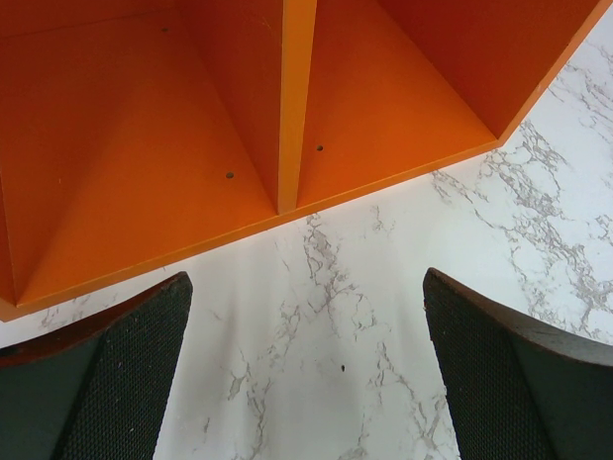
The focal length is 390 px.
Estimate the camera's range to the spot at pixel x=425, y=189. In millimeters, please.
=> 273 millimeters.
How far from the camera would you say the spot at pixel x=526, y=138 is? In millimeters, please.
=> 305 millimeters.
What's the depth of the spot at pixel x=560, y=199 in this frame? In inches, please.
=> 10.9 inches.
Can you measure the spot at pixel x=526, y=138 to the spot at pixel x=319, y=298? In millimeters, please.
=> 216 millimeters.
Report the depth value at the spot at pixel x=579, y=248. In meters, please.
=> 0.257 meters.
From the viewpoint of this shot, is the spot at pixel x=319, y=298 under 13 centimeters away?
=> No.
